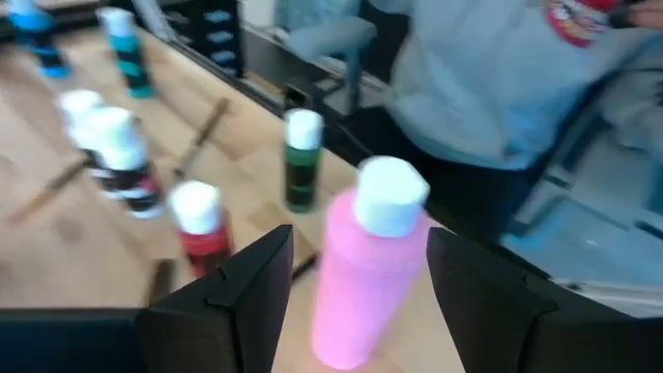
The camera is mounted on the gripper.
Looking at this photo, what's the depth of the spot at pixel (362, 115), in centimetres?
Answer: Around 76.8 centimetres.
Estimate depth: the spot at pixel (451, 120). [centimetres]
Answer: Around 64.1 centimetres.
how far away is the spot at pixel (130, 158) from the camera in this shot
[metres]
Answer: Around 0.259 metres.
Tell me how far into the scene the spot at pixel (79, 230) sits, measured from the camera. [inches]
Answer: Around 11.5 inches.
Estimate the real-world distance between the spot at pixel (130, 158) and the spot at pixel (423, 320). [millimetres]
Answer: Around 264 millimetres.
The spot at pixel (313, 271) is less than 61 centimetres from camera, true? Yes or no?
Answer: Yes.
